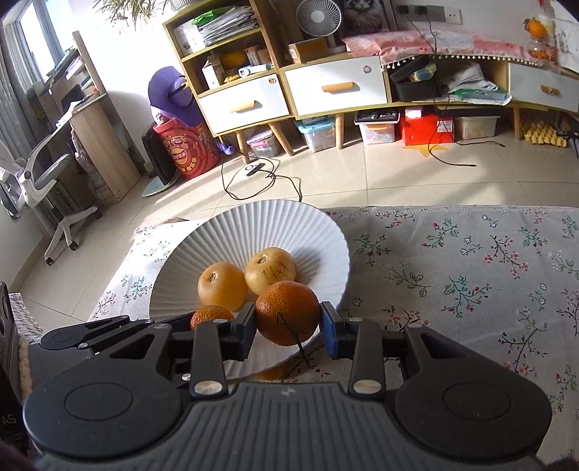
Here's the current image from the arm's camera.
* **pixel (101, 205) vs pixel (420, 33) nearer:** Pixel (420, 33).
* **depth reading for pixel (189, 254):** 296mm.
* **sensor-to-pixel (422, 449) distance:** 35mm.
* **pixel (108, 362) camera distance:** 57mm.
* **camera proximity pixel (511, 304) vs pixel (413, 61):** Pixel (511, 304).
